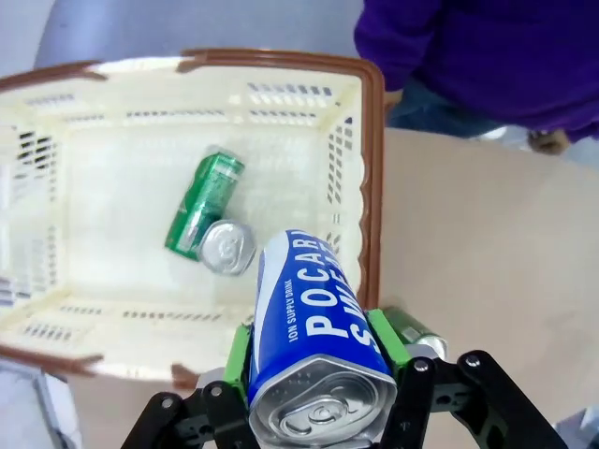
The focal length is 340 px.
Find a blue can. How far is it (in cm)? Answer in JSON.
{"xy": [309, 347], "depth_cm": 9.9}
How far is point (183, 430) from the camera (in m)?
0.09
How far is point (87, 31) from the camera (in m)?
1.16
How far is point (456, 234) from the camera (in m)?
0.47
